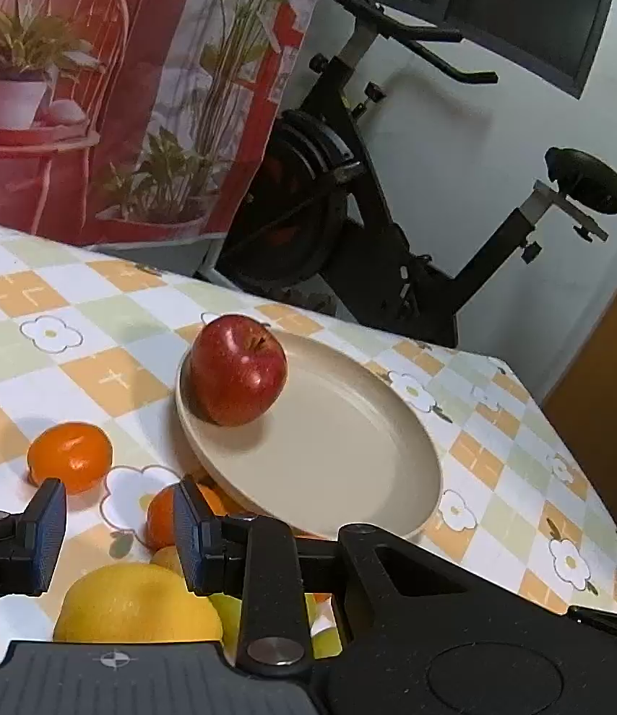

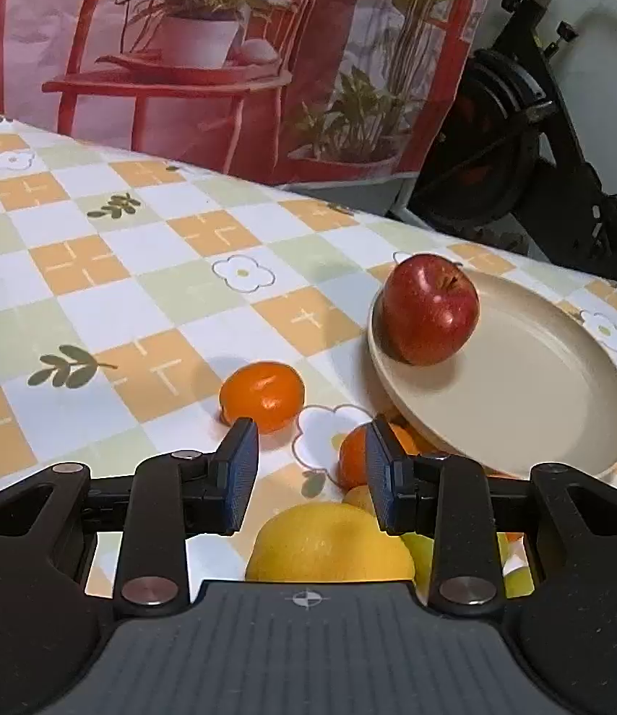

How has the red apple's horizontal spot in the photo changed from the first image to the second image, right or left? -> Right
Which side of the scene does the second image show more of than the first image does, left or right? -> Left
